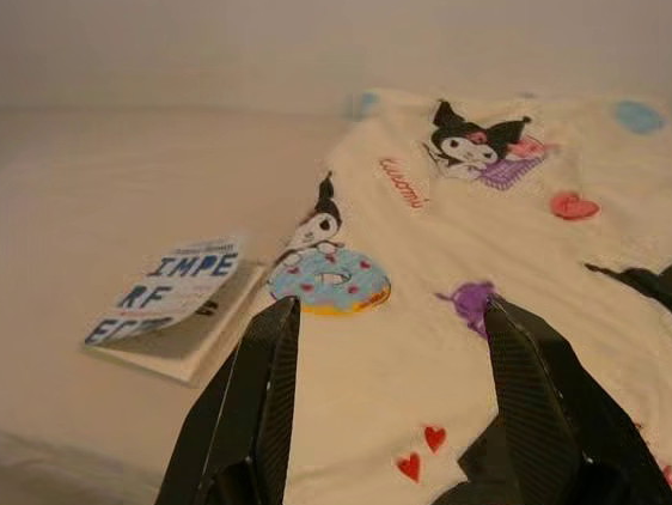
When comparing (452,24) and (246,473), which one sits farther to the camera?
(452,24)

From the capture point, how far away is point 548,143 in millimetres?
879

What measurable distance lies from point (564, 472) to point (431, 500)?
0.369m

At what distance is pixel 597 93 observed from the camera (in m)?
0.946

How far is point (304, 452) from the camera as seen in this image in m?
0.428

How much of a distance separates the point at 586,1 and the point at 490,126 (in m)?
0.269

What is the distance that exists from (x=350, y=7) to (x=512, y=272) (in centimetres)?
62.8

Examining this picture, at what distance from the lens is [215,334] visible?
56.3 cm

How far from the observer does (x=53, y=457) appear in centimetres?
49.4

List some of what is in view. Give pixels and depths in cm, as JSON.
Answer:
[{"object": "patterned blanket", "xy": [533, 219], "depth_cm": 72.1}, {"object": "bed", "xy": [77, 195], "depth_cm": 83.9}]

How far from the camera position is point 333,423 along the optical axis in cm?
44.7

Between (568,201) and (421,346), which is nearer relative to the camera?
(421,346)

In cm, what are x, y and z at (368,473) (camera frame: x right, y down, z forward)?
(2.8, 18.9, 41.3)

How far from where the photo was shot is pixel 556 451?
0.073 metres

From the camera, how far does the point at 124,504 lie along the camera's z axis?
486 mm

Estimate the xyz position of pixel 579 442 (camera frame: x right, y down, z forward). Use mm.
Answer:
(35, 27, 68)

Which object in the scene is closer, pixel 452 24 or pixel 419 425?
pixel 419 425

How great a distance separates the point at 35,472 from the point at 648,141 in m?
1.021
